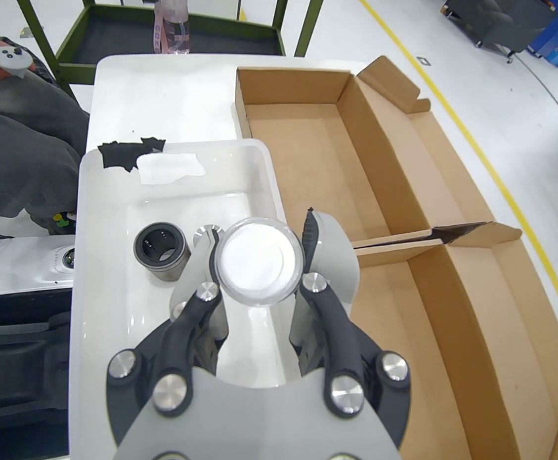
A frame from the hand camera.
- Tell me the distance from the viewpoint to the black cylindrical bearing at (161,251). Measure in cm.
- 28.2 centimeters
- Tell me the distance from the viewpoint to the spot at (36,357). Measure in cm.
- 45.5 centimeters
- Tell me the distance from the viewpoint to the spot at (488,405). Measure in cm.
- 26.0 centimeters
- Tell me the distance from the viewpoint to the spot at (481,444). Measure in cm.
- 26.2 centimeters
- Tell me the distance from the viewpoint to the spot at (492,289). Measure in cm.
- 34.3 centimeters
- Tell me the distance from the viewpoint to the spot at (521,152). Measure in cm.
- 175.4 centimeters
- Tell me how far it is between the spot at (521,152) and the black cylindrical bearing at (161,251). Measure in cm.
- 259.4 centimeters
